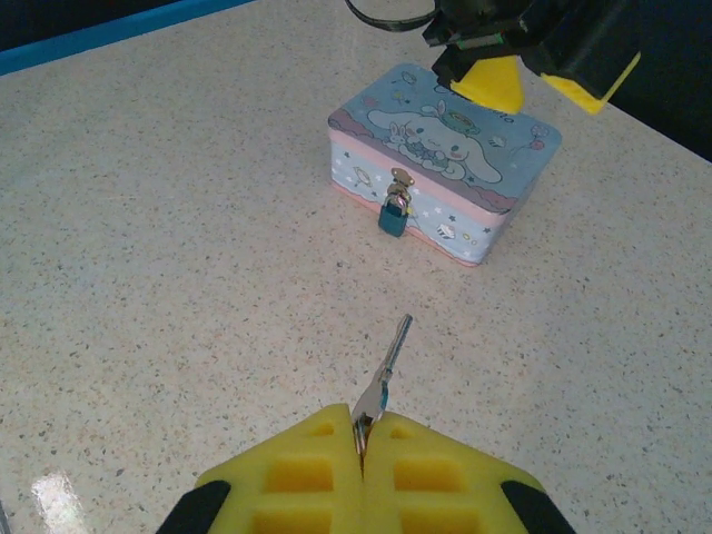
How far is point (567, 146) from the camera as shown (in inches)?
19.29

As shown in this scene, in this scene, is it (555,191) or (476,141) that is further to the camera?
(555,191)

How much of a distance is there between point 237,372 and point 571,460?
9.71 inches

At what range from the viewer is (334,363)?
0.332 m

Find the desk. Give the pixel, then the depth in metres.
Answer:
(167, 223), 0.400 metres

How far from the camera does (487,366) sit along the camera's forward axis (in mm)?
337

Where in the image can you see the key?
(385,367)

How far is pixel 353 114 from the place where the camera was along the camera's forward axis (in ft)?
1.257

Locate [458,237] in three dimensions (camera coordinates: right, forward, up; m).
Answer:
(0.085, 0.368, 0.029)

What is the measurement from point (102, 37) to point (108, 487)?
0.579m

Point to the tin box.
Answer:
(456, 150)

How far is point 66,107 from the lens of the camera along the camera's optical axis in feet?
1.597

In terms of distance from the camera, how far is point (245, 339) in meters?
0.339

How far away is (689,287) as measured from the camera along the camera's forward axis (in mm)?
389

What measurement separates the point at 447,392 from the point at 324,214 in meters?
0.198

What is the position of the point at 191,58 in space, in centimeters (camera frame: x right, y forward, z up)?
(-21.2, 55.1, 27.2)

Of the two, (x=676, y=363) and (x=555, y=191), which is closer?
(x=676, y=363)

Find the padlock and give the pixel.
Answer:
(393, 211)

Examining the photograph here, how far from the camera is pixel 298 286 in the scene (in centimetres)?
36.9

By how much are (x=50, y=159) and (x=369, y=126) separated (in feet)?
1.084
